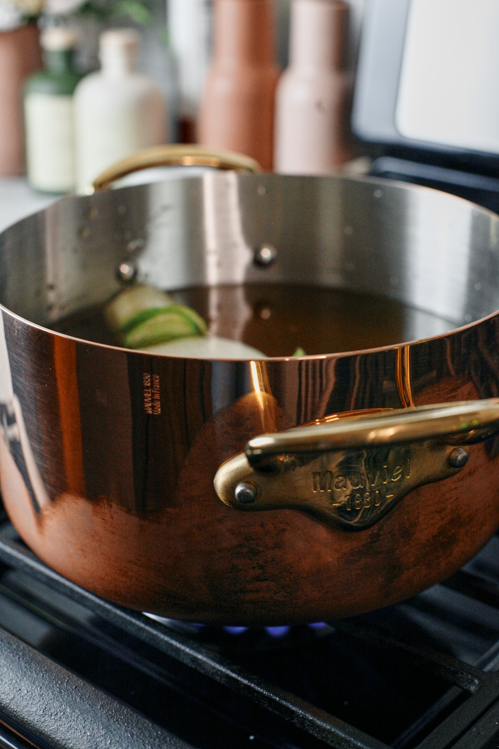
* **the brass loop handle at back near x=174, y=160 camera depth (inches):** 29.2
* **pixel x=193, y=215 camera depth (inches):** 30.9
* **pixel x=455, y=505 camera depth (inches):** 22.8
* **pixel x=99, y=443 camera depth (inches):** 21.7
* **pixel x=428, y=450 camera depth (inches):** 21.4
